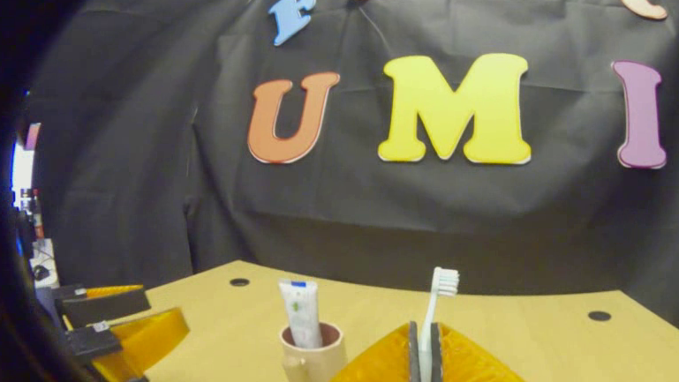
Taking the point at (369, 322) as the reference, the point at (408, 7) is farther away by 17.2 centimetres.
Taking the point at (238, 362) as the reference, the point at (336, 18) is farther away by 45.5 centimetres.
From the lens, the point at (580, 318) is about 37.9 centimetres away.
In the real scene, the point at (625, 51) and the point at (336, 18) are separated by 90.6 centimetres, point to point.
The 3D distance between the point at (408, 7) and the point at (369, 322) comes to 95.6 centimetres.
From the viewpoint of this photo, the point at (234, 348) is 39.3 centimetres away.
